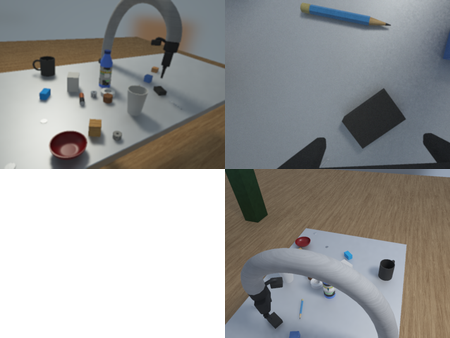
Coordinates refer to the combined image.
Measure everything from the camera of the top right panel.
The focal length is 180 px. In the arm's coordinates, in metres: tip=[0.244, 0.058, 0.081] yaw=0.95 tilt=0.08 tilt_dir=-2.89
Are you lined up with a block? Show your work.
Block: pixel (373, 118)
Going straight down, the gripper lands at: (373, 116)
Offset right in the picture ≈ 0.000 m
Offset up in the picture ≈ -0.003 m
Picture right, in the arm's axes = (cos(yaw), sin(yaw)) = (cos(0.95), sin(0.95)) = (0.582, 0.813)
Picture up, in the arm's axes = (-sin(yaw), cos(yaw)) = (-0.813, 0.582)
Move = offset right * picture right + offset up * picture up = 0.000 * (0.582, 0.813) + (-0.003) * (-0.813, 0.582) = (0.002, -0.002) m
New position = tip + move = (0.244, 0.058) + (0.002, -0.002) = (0.246, 0.056) m
Length of the move = sqrt(0.002^2 + (-0.002)^2) = 0.003 m
Lined up (within 0.02 m)? 0.003 < 0.02, so yes
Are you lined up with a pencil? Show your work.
Pencil: pixel (340, 15)
Going straight down, the gripper lands at: (373, 116)
Offset right in the picture ≈ -0.033 m
Offset up in the picture ≈ 0.112 m
Picture right, in the arm's axes = (cos(yaw), sin(yaw)) = (cos(0.95), sin(0.95)) = (0.582, 0.813)
Picture up, in the arm's axes = (-sin(yaw), cos(yaw)) = (-0.813, 0.582)
Move = offset right * picture right + offset up * picture up = -0.033 * (0.582, 0.813) + 0.112 * (-0.813, 0.582) = (-0.110, 0.038) m
New position = tip + move = (0.244, 0.058) + (-0.110, 0.038) = (0.134, 0.096) m
Length of the move = sqrt((-0.110)^2 + 0.038^2) = 0.116 m
Lined up (within 0.02 m)? 0.116 >= 0.02, so no
